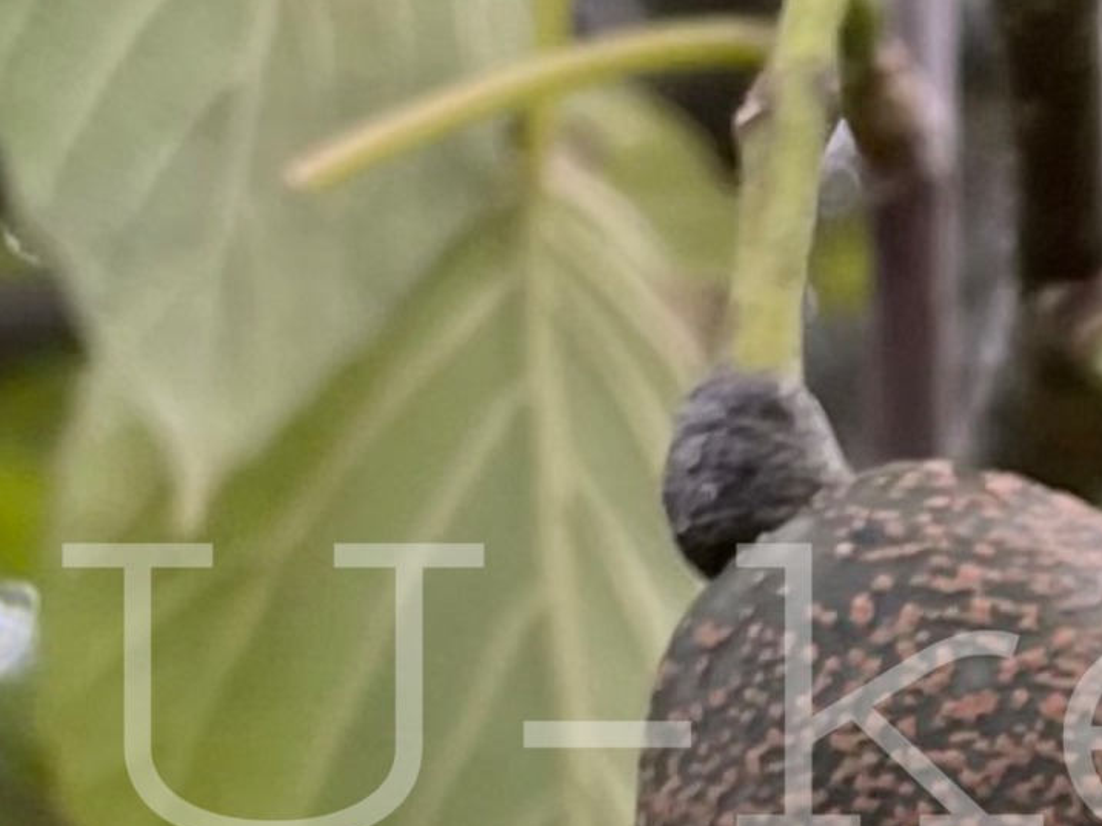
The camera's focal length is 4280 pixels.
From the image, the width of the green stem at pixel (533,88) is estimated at 2 millimeters.
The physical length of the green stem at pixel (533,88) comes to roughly 21 millimeters.
